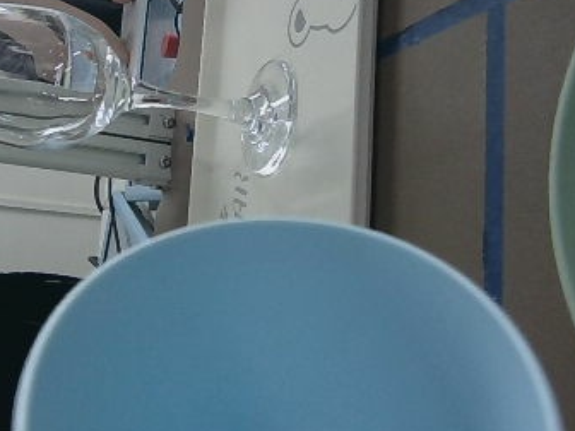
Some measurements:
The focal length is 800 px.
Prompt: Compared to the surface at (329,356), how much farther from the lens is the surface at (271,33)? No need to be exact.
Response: With the surface at (329,356) set to zero depth, the surface at (271,33) sits at 304 mm.

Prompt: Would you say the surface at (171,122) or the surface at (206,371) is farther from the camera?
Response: Between the surface at (171,122) and the surface at (206,371), the one lying at greater depth is the surface at (171,122).

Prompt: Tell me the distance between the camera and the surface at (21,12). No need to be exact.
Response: The surface at (21,12) has a depth from the camera of 389 mm.

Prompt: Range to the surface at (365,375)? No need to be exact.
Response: The distance from the camera to the surface at (365,375) is 184 mm.

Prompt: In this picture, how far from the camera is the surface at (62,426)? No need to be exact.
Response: The surface at (62,426) appears at a camera distance of 157 mm.

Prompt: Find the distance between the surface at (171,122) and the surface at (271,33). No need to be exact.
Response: Measured point to point, the surface at (171,122) and the surface at (271,33) are 168 mm apart.

